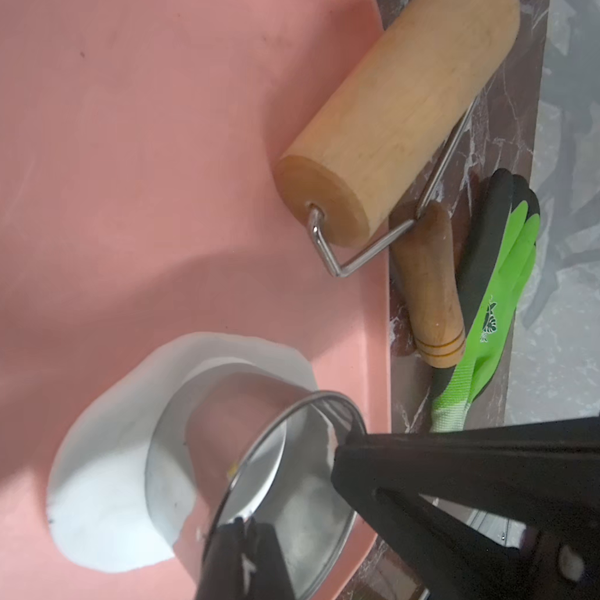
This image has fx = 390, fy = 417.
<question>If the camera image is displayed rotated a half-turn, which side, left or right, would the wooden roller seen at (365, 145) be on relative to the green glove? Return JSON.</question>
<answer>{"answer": "right"}</answer>
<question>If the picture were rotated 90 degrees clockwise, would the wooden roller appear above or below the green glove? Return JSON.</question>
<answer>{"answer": "above"}</answer>
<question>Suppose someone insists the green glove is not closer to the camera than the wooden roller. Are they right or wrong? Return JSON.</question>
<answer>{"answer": "right"}</answer>
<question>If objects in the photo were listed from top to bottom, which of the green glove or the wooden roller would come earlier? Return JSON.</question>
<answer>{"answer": "the wooden roller"}</answer>
